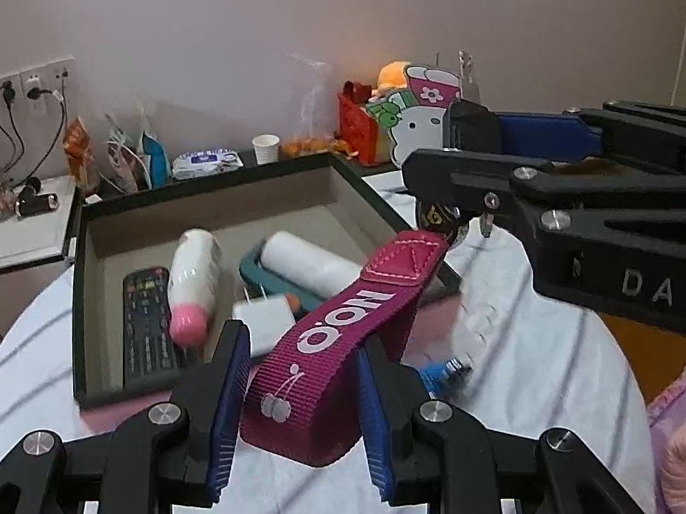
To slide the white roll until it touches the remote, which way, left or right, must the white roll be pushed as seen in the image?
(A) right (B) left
(B) left
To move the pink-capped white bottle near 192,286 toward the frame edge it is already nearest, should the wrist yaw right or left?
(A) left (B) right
(B) right
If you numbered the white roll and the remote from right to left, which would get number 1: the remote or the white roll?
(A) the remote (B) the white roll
(B) the white roll
